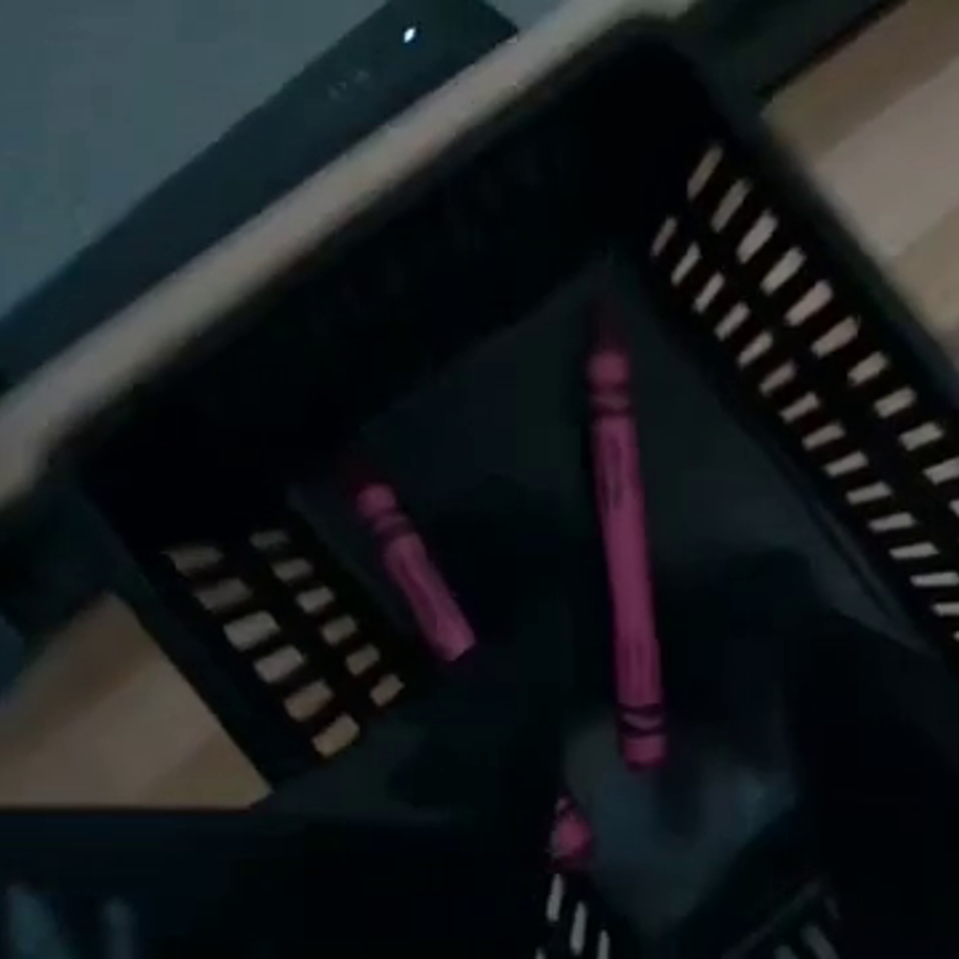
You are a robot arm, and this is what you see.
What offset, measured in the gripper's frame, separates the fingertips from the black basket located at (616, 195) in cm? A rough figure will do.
left 1cm, up 5cm, forward 7cm
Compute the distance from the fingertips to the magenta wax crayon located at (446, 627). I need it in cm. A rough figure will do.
7cm
